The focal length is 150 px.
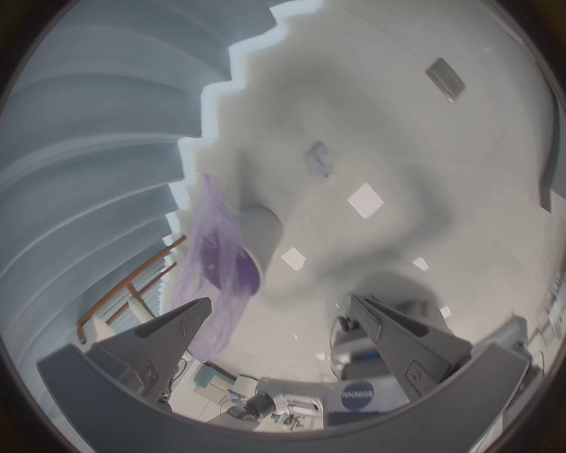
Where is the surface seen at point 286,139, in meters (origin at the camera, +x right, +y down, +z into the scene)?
(0.010, -0.264, 0.421)

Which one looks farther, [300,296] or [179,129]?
[300,296]

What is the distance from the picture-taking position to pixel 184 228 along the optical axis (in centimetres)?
73.8

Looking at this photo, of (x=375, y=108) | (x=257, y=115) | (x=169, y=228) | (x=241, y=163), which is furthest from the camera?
(x=169, y=228)

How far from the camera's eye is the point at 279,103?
0.38 meters

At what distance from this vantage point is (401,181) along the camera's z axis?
36.6cm

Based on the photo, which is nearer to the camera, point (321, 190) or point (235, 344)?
point (321, 190)

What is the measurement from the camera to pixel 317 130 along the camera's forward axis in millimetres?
385

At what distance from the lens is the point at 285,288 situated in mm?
676

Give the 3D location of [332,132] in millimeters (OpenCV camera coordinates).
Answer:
(136, -266, 377)

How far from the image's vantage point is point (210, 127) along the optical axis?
0.47 m

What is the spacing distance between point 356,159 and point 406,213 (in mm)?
228

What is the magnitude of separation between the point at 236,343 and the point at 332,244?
55.06 inches

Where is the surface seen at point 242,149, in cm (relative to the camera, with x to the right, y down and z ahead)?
(-14.0, -26.6, 47.3)

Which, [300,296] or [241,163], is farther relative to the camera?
[300,296]

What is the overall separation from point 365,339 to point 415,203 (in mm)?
447

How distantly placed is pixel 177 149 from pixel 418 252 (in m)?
0.97

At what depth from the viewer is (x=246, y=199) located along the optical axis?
54.8cm

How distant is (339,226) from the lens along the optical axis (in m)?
0.48

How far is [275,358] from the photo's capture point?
1.13 m

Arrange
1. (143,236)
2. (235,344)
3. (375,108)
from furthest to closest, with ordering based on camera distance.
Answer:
(235,344) → (143,236) → (375,108)

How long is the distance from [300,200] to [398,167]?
1.038 ft

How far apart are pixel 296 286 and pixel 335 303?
0.635 ft
